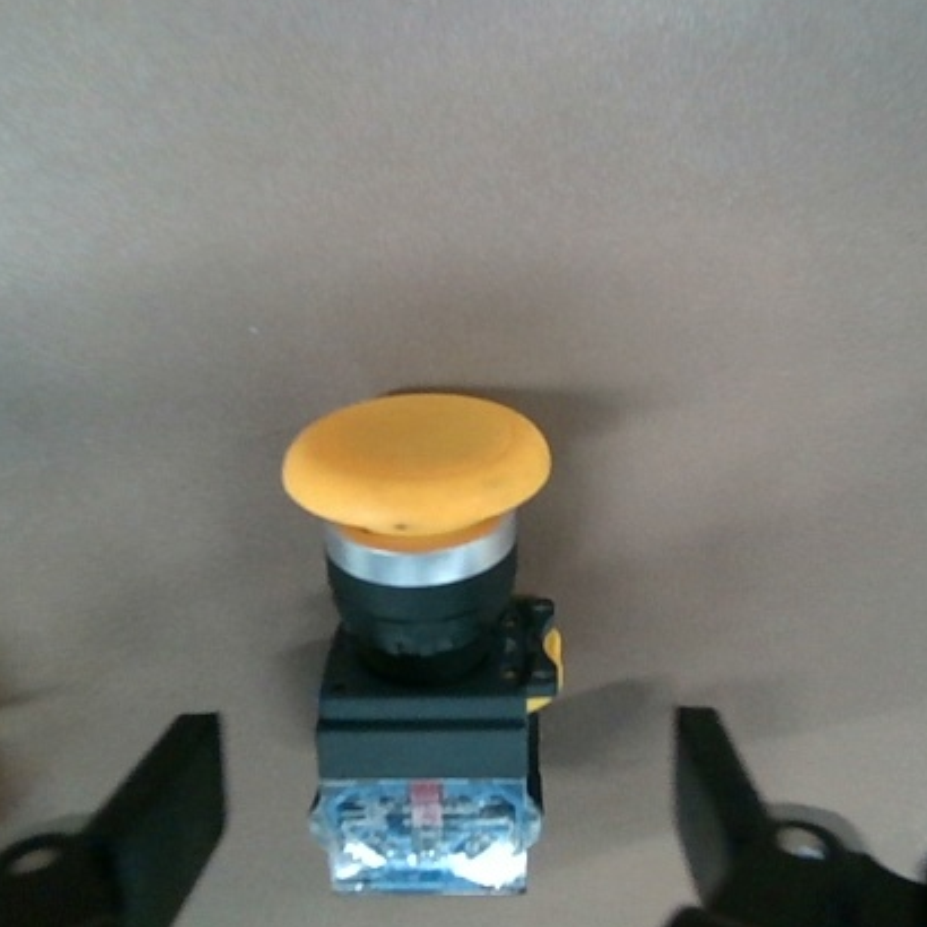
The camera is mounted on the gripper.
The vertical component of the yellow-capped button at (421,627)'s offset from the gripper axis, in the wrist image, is 0.034 m up.
